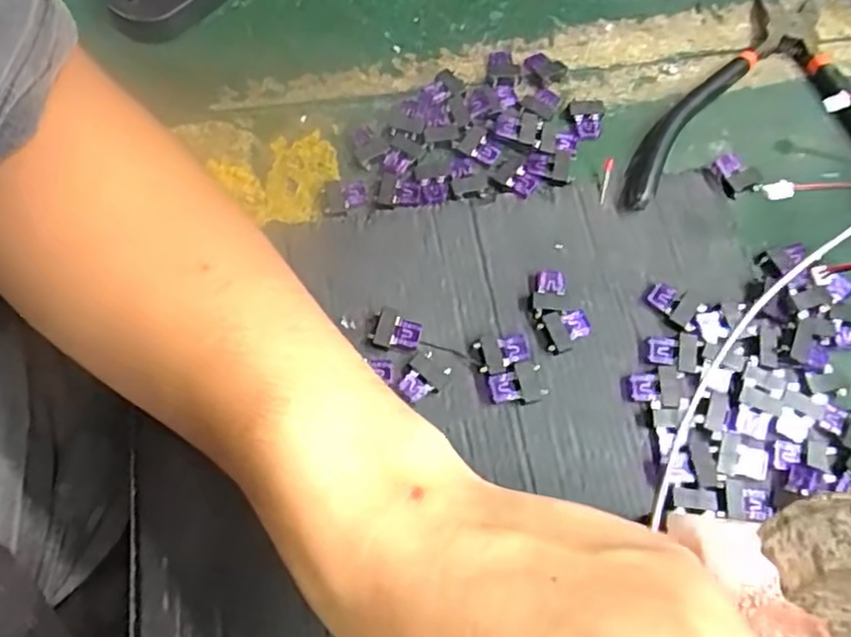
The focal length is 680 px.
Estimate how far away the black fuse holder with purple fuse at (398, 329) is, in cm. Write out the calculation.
Edges: (368, 336), (421, 336)
Actual size ≈ 2.2 cm
Apparent size = 421 − 368 = 53 px
Depth = focal length × actual size ÷ apparent size = 680 × 2.2 ÷ 53 = 28.2 cm
